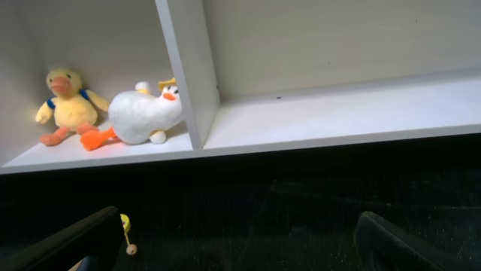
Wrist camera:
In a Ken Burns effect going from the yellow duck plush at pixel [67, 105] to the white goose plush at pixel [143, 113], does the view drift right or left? right
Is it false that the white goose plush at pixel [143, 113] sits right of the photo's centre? yes
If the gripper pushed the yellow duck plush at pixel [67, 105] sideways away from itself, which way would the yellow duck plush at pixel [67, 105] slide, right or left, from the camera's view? left
